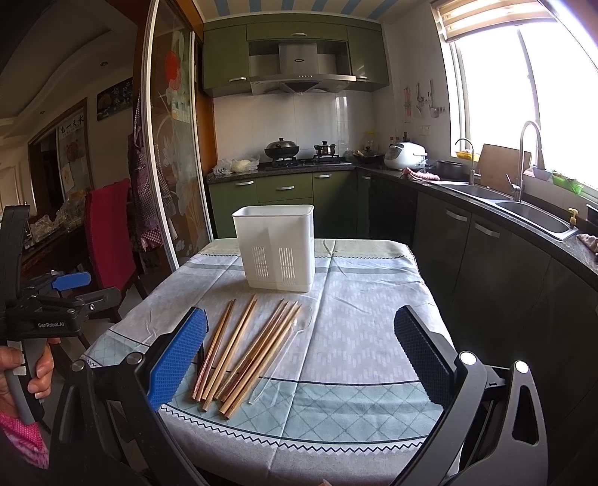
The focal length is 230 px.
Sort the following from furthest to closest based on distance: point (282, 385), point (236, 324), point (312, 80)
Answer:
point (312, 80)
point (236, 324)
point (282, 385)

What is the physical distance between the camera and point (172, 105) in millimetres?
1043

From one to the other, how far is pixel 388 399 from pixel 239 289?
353 millimetres

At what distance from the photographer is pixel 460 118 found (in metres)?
1.210

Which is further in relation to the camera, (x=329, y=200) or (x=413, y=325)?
(x=329, y=200)

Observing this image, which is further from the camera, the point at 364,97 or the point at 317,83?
the point at 364,97

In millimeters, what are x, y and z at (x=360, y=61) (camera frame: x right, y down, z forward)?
(596, -1759, 1594)

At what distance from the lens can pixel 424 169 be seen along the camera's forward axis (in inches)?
56.74

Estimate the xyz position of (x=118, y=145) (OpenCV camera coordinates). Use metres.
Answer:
(-2.109, -1.194, 1.905)

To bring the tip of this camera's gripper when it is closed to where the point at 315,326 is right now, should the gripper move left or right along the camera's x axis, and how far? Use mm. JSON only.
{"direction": "right", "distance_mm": 29}

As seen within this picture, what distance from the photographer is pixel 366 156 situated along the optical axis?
1949 mm

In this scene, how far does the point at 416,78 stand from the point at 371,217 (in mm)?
1355

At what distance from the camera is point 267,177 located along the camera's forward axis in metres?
1.827

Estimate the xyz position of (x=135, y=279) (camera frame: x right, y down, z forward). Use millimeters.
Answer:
(-1041, 209, 1205)

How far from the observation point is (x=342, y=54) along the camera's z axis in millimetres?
1675

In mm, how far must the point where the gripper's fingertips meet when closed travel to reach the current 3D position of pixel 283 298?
310

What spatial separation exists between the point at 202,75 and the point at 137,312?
6.881 ft

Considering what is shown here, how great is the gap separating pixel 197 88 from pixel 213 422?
2.204m

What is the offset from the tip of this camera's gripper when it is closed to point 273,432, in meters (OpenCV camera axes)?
(-0.028, 0.172, 0.066)

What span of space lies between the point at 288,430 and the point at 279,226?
308 mm

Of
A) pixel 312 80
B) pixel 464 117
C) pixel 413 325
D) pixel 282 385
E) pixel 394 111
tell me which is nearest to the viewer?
pixel 413 325

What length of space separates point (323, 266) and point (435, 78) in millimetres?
1838

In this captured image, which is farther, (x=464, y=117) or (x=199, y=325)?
(x=464, y=117)

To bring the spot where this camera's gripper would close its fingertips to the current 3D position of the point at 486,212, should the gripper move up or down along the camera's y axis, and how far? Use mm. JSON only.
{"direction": "up", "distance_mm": 162}

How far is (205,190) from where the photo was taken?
174.5 centimetres

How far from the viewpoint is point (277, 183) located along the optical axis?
1.860m

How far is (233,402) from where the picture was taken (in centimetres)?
23.1
